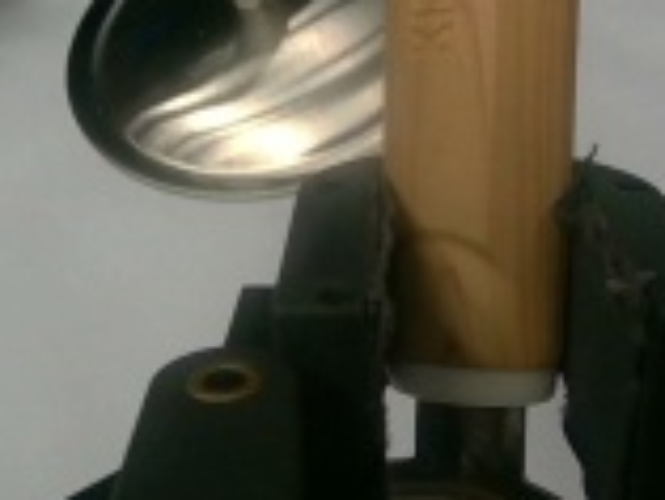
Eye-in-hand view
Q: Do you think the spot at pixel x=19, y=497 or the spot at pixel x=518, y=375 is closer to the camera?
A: the spot at pixel x=518, y=375
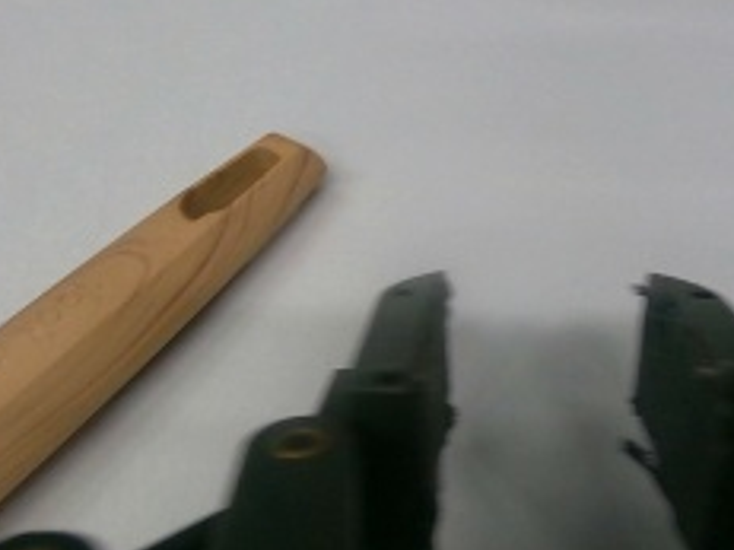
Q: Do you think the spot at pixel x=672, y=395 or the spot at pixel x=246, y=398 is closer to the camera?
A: the spot at pixel x=672, y=395
